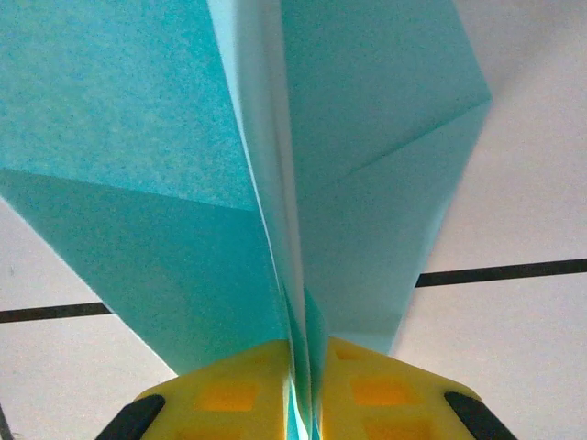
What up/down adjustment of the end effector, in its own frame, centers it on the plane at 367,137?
2 in up.

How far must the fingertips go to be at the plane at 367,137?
2 in.

